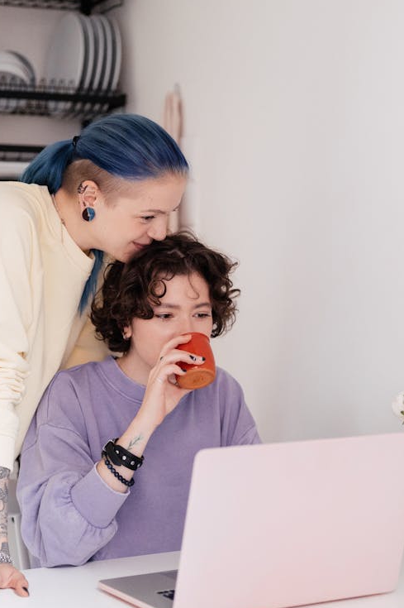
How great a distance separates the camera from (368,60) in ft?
6.45

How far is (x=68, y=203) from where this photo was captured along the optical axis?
1.78m

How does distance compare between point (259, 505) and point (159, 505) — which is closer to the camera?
point (259, 505)

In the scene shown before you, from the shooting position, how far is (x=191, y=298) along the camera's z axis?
5.89ft

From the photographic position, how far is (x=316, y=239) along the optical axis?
2146 mm

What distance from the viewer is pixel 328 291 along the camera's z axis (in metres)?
2.10

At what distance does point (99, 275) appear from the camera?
193cm

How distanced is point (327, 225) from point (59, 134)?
150 cm

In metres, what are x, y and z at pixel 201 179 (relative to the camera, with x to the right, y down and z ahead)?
(0.00, -0.31, 2.66)

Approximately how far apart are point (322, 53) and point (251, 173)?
0.38 meters

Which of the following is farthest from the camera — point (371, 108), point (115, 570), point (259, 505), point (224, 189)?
point (224, 189)

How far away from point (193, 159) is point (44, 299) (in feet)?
3.32

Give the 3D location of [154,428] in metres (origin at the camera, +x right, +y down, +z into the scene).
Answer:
(-0.07, 0.19, 1.69)

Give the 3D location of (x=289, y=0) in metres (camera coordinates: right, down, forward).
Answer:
(0.18, -0.64, 2.24)

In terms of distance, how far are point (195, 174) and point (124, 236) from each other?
986 mm

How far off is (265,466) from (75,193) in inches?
26.1

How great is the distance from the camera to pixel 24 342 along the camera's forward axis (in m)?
1.61

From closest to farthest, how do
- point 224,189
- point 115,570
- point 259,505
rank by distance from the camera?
point 259,505 → point 115,570 → point 224,189

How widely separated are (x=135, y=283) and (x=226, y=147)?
838mm

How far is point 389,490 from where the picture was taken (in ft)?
4.69

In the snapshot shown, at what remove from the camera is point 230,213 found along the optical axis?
251 centimetres

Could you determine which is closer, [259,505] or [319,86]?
[259,505]

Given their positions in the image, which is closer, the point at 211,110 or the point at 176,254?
the point at 176,254
